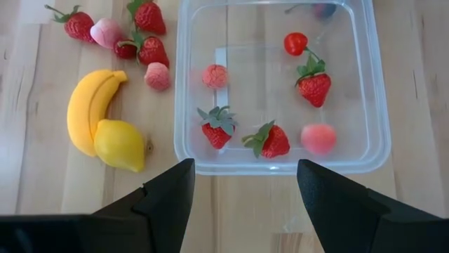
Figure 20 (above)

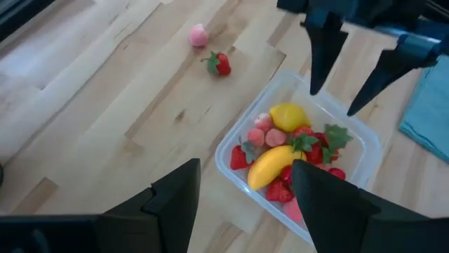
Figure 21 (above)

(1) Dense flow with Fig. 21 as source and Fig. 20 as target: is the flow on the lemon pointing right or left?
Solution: left
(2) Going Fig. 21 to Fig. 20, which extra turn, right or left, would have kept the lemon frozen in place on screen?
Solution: left
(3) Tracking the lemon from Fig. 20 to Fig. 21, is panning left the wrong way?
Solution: yes
